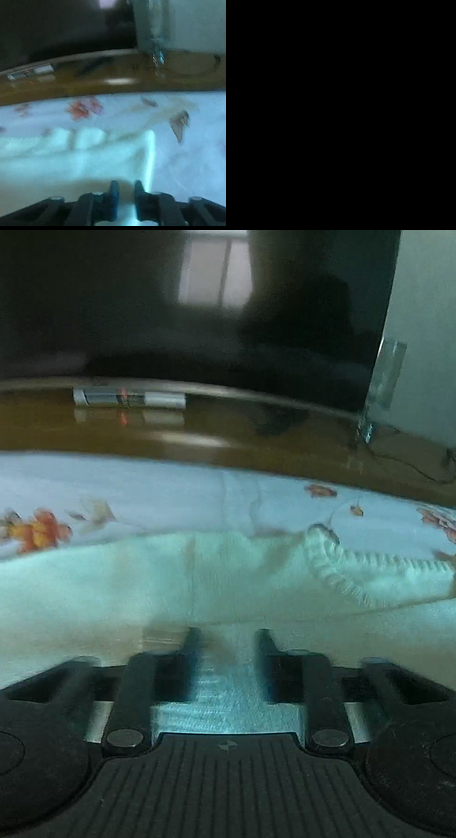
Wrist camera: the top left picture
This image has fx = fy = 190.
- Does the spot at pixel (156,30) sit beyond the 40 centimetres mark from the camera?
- yes
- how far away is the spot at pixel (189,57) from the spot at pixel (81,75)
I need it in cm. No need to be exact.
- 48 centimetres
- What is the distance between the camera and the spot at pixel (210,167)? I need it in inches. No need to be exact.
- 6 inches
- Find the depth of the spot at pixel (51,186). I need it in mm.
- 174 millimetres
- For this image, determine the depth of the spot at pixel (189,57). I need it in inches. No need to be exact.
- 31 inches
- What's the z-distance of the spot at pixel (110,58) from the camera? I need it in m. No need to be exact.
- 0.84 metres
